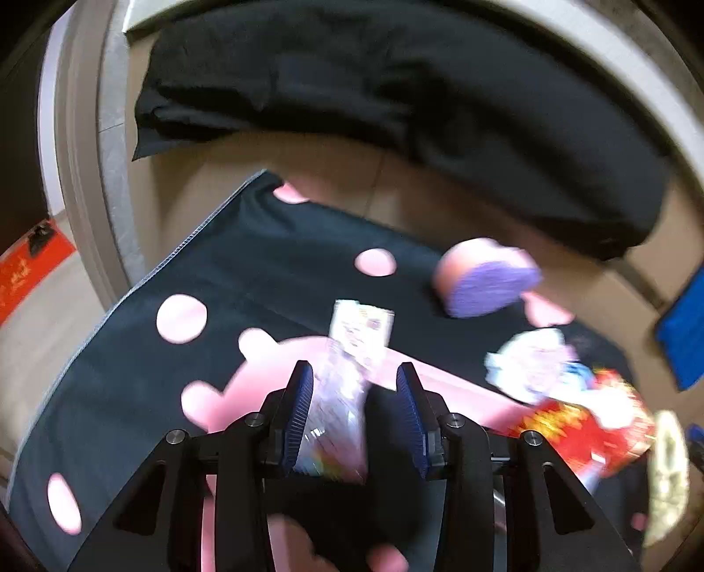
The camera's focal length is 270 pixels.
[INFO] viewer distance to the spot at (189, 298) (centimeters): 17.3
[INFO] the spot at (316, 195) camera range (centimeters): 28.0
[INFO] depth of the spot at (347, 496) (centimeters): 11.2
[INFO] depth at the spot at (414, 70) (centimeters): 14.3
